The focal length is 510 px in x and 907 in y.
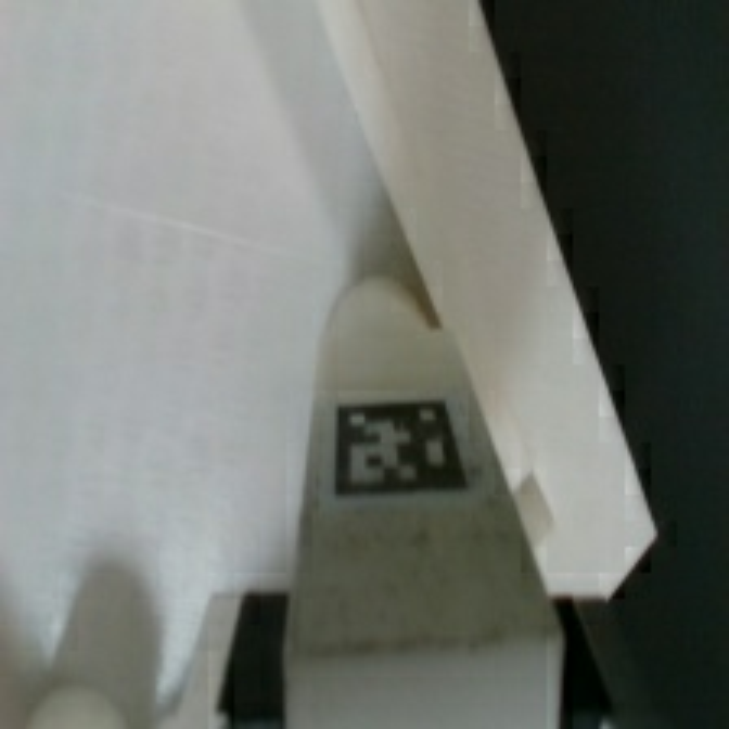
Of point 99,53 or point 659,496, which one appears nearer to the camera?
point 99,53

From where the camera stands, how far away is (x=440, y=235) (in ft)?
0.37

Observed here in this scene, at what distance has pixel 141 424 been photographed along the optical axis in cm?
14.2

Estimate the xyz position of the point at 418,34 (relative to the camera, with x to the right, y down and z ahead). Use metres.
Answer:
(0.010, -0.037, 0.105)

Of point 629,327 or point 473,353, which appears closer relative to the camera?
point 473,353

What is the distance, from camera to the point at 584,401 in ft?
0.40

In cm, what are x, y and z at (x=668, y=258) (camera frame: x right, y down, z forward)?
(8.5, -1.6, 14.7)

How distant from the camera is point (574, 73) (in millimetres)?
136

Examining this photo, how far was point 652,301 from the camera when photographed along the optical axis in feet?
0.49

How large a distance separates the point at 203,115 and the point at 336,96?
0.03 metres

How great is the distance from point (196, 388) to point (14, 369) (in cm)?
4.7

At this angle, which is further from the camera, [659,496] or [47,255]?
[659,496]

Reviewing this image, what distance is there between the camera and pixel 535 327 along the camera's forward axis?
11.7 centimetres

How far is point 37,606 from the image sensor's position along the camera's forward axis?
14.9 cm

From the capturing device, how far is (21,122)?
0.13 metres

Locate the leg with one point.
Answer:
(398, 447)

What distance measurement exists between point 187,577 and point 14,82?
0.09m

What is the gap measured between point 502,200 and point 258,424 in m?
0.07
